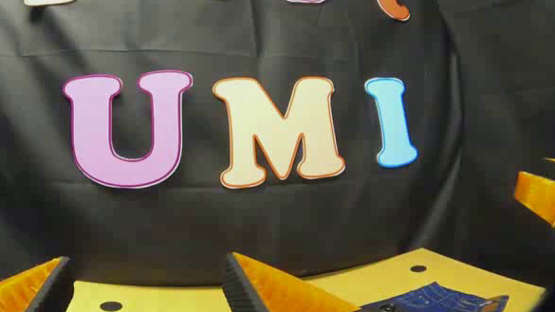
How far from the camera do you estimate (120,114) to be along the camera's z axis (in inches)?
25.26

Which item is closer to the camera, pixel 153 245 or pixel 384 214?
pixel 153 245

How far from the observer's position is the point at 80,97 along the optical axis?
597 millimetres

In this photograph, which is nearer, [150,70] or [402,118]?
[150,70]

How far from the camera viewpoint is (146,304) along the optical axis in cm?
63.9

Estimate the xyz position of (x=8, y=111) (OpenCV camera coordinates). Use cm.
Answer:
(-64.2, -11.8, 51.3)

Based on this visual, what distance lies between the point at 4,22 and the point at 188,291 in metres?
1.014

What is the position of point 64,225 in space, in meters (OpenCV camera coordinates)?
(-0.518, 0.219, 0.612)

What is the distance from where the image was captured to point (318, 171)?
0.836 metres

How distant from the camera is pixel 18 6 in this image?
50.2 centimetres

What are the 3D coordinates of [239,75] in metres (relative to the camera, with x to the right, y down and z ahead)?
(-0.091, -0.235, 0.761)

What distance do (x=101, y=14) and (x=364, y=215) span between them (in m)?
0.991

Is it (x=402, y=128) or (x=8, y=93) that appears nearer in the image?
(x=8, y=93)

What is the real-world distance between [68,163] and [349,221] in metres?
0.796

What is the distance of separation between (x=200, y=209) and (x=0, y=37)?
761 millimetres

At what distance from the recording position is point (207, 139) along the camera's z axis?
723mm

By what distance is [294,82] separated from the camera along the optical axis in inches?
32.23

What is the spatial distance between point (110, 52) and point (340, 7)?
2.515ft

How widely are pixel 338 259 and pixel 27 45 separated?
1.127m

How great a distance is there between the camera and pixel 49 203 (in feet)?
1.928

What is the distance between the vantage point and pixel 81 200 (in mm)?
620
